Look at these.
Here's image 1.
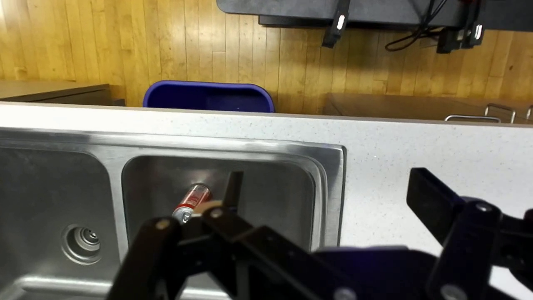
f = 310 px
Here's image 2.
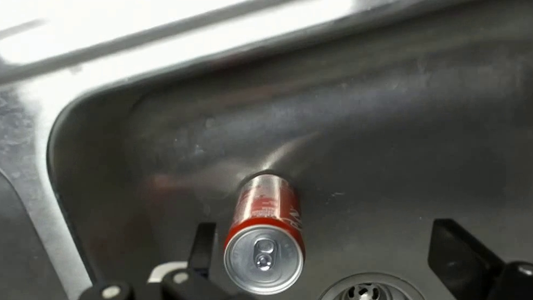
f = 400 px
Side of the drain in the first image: left.
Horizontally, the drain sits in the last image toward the right.
